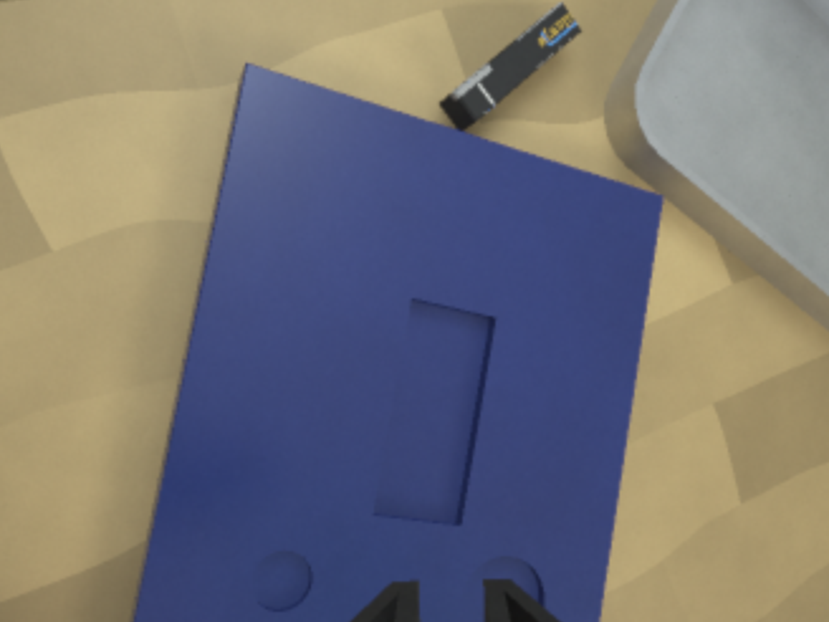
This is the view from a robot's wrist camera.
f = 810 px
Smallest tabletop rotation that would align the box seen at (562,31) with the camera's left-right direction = 42 degrees
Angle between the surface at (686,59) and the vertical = 90 degrees
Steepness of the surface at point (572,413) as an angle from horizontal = 0 degrees
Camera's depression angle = 70 degrees
